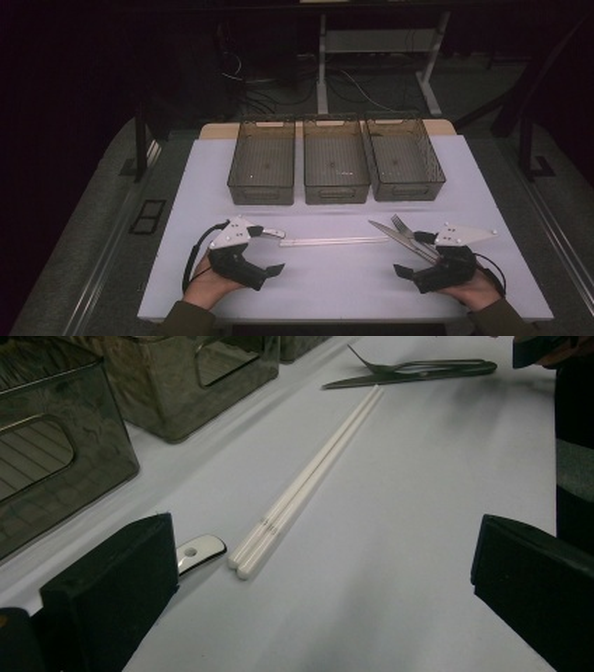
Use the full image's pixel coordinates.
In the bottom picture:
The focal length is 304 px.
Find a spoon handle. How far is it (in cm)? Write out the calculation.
Position in the image: (199, 552)
Endpoints: (191, 539), (203, 562)
Apparent size = sqrt((203 - 191)^2 + (562 - 539)^2) = 26 px
Physical size ≈ 1.5 cm
Distance from the camera = focal length * physical size / apparent size = 304 * 1.5 / 26 = 17.5 cm
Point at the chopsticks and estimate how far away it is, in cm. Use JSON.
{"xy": [308, 479], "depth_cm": 21.5}
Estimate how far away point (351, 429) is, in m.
0.26
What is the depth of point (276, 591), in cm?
15.8
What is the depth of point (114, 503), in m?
0.19
